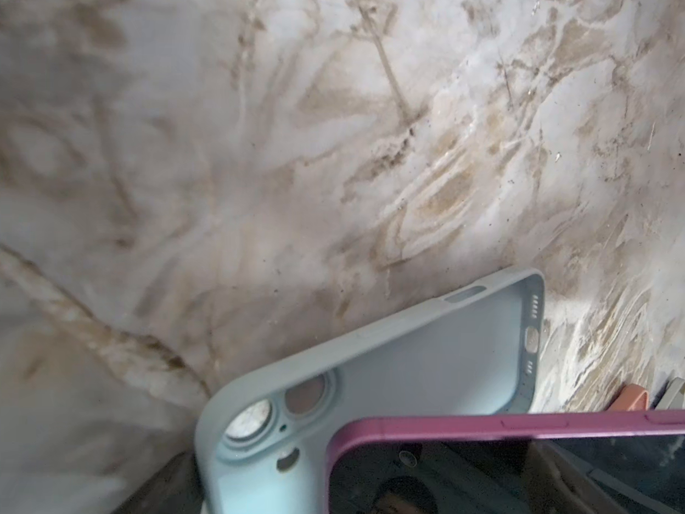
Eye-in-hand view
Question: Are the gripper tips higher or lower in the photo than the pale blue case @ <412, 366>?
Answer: lower

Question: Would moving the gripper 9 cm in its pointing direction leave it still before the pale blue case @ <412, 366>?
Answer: no

